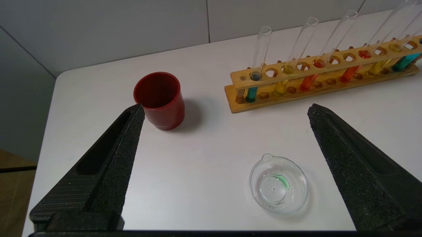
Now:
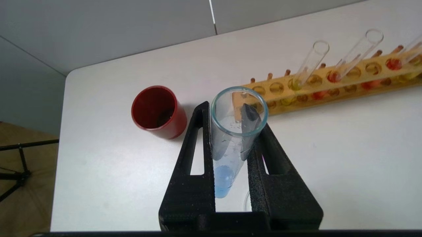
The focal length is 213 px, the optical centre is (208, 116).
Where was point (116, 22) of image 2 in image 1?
[119, 21]
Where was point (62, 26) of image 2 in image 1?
[65, 20]
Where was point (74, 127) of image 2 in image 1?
[62, 124]
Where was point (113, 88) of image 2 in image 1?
[108, 87]
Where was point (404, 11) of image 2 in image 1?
[361, 28]
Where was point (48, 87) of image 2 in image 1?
[33, 91]
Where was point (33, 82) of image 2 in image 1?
[18, 84]
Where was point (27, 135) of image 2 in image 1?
out of view
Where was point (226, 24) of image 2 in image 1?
[219, 33]
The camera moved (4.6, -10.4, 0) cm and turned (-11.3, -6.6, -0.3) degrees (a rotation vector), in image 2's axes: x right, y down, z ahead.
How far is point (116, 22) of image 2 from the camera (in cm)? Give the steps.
Match in image 1: (119, 21)
Lens distortion: small
Corrected for the turn = (119, 21) rotated by (11.3, 6.6, 0.3) degrees = (139, -30)
Parallax in y = -30 - 22 = -52 px
Pixels from centre = -30 - 116 = -146 px
Depth = (focal length · move down - pixels from centre · move ahead) / parallax = (213 · (-10.4) - (-146) · 0) / (-52) = (-2215.2 - 0) / (-52) = -2215.2 / (-52) = 42.6 cm
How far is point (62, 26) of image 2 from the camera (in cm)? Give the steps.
Match in image 1: (65, 20)
Lens distortion: small
Corrected for the turn = (65, 20) rotated by (11.3, 6.6, 0.3) degrees = (85, -28)
Parallax in y = -28 - 26 = -54 px
Pixels from centre = -28 - 116 = -144 px
Depth = (focal length · move down - pixels from centre · move ahead) / parallax = (213 · (-10.4) - (-144) · 0) / (-54) = (-2215.2 - 0) / (-54) = -2215.2 / (-54) = 41.0 cm
